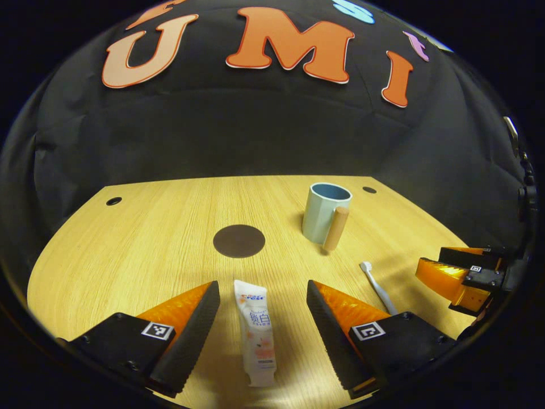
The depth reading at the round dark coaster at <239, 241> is 11 in.
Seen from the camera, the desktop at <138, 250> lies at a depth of 9 in.
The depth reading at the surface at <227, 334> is 6 in.
